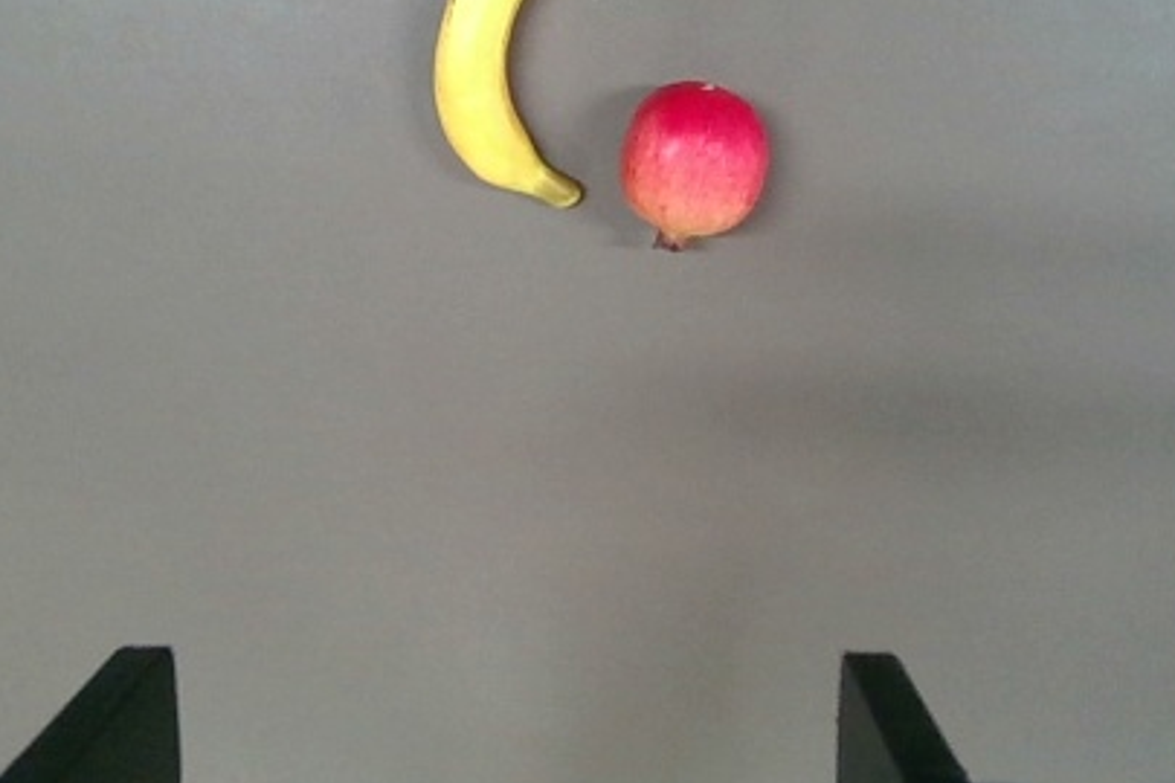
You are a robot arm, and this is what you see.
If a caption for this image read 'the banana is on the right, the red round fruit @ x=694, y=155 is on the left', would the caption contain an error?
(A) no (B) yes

(B) yes

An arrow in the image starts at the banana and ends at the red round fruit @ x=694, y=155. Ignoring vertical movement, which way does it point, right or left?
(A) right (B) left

(A) right

